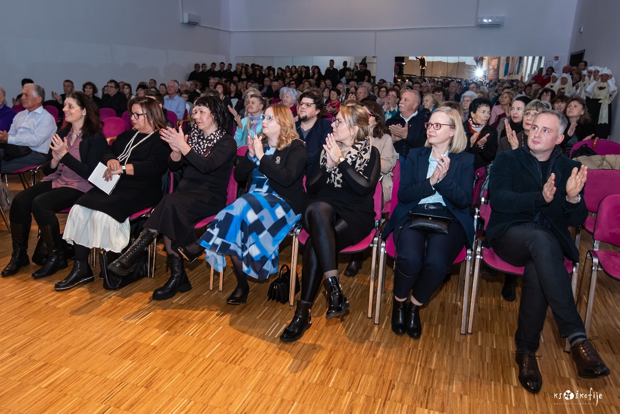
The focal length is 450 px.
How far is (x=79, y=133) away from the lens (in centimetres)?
353

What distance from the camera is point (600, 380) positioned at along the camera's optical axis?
2.31 metres

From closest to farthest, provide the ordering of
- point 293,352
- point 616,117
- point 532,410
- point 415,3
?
point 532,410, point 293,352, point 616,117, point 415,3

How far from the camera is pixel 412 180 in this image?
2.91 metres

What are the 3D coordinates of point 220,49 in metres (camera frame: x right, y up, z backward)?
(-3.20, 5.63, -16.09)

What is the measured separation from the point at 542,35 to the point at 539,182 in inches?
484

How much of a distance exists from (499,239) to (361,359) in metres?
1.07

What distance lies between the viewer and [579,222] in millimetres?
2545

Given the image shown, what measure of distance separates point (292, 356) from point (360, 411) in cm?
55

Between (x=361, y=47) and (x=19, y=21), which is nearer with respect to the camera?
(x=19, y=21)

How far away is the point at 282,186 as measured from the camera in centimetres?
306

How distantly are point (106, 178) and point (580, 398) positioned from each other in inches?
125

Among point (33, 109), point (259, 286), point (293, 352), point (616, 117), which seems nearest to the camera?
point (293, 352)

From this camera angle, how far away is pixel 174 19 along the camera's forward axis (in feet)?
45.4

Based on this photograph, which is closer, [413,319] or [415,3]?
[413,319]

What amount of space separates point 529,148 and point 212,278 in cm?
226

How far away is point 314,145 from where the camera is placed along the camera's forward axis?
3.85 metres

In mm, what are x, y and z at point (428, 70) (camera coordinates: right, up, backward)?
(3692, 4258, -14016)

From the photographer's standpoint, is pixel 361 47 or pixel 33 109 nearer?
pixel 33 109

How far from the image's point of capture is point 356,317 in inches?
115

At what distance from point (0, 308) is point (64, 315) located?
1.49ft

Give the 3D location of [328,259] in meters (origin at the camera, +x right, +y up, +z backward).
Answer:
(0.11, -0.31, -2.64)

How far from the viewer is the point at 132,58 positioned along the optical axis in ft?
40.7
